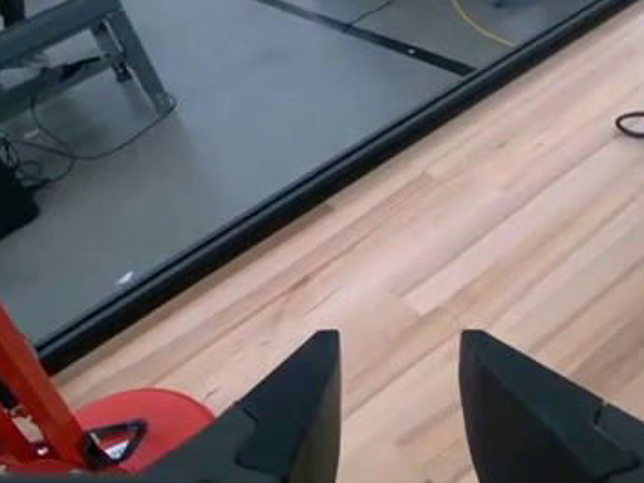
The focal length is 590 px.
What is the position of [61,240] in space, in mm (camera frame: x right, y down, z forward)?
(-957, -2, 2223)

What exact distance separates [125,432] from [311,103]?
7.530ft

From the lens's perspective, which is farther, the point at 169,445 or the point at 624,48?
the point at 624,48

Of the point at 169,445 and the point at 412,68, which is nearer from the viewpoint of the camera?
the point at 169,445

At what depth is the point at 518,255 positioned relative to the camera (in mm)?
397

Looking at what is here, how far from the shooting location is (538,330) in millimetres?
348

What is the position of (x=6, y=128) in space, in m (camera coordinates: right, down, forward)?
(-1.579, -0.563, 3.049)

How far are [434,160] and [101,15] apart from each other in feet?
8.075

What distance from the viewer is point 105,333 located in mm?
444

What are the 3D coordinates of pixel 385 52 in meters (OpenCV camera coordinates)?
(0.292, -0.867, 2.728)

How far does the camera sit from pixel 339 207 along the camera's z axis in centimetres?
49.0

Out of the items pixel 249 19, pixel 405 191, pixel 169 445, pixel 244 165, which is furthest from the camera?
pixel 249 19

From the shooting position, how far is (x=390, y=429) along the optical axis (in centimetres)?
32.8

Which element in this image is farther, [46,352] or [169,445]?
[46,352]

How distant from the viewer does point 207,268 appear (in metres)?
0.468

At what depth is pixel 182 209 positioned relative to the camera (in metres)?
2.178

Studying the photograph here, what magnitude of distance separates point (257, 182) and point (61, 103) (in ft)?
5.263

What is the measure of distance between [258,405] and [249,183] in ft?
7.034

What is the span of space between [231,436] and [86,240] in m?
2.273

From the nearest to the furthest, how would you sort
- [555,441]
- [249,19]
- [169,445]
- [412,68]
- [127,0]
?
[555,441], [169,445], [412,68], [249,19], [127,0]

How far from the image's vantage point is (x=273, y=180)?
2163mm

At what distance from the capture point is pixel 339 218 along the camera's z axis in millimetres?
479

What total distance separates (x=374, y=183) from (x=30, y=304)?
71.25 inches
